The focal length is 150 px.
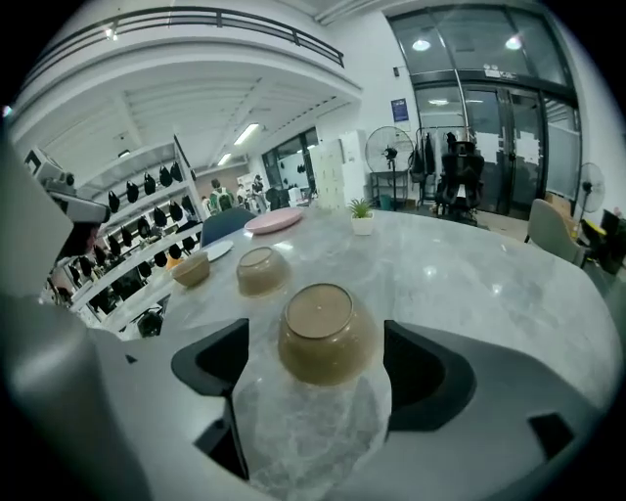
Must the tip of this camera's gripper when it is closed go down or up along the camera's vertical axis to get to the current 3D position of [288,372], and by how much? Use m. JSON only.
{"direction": "down", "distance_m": 0.074}

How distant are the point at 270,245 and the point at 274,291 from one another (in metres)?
0.204

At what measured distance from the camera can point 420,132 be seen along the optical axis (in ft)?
6.340

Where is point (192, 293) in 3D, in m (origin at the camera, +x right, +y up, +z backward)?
(-0.287, -0.103, -0.283)

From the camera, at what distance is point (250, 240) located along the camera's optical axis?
499 mm

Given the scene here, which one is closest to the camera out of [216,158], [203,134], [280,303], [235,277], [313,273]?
[280,303]

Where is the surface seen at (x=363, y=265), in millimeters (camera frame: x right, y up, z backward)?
(87, -29, -254)

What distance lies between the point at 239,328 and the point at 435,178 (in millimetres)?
3593

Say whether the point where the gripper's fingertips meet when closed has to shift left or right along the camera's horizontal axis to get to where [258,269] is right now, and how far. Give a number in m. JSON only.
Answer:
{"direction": "left", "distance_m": 0.086}

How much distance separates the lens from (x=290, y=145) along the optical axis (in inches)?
162.82

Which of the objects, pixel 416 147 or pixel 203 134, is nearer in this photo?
pixel 416 147

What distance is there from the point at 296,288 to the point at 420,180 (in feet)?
10.092

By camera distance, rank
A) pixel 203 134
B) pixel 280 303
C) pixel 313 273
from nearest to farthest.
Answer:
pixel 280 303, pixel 313 273, pixel 203 134

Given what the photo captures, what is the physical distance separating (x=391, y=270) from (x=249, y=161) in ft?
20.769

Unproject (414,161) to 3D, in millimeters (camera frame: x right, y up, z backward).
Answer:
(1831, 1602, -2173)

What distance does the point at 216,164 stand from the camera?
4103mm

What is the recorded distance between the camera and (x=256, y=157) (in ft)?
15.694

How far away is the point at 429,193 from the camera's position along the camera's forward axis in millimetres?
2498

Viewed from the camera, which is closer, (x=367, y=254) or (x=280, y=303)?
(x=280, y=303)

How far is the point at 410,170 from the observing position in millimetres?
2308

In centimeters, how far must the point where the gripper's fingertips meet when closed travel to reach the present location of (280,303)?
12.1

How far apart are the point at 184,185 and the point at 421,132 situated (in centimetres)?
358.0

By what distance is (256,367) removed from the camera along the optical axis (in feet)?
0.437

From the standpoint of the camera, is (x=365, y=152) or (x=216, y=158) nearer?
(x=365, y=152)

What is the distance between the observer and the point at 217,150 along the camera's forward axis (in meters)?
3.335

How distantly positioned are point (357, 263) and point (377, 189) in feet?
10.650

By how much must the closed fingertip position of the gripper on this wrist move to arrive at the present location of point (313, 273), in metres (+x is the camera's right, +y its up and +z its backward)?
(0.006, 0.009, -0.159)
